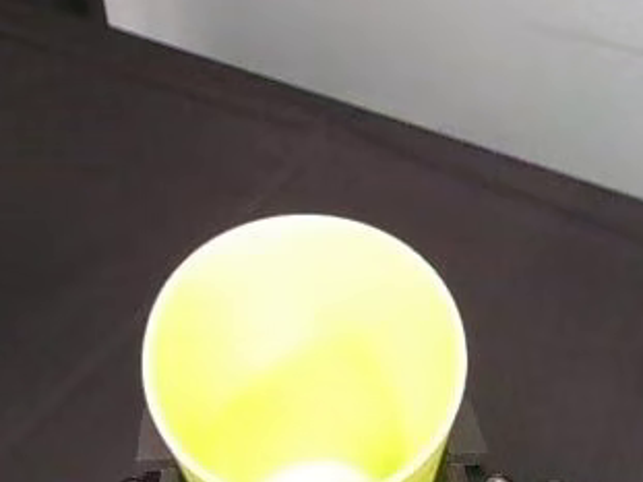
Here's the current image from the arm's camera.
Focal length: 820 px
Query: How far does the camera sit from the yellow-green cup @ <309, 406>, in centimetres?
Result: 19.4cm
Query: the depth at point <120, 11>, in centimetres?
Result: 110.0cm
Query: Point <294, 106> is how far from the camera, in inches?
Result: 23.0in
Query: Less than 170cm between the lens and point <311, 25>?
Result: yes
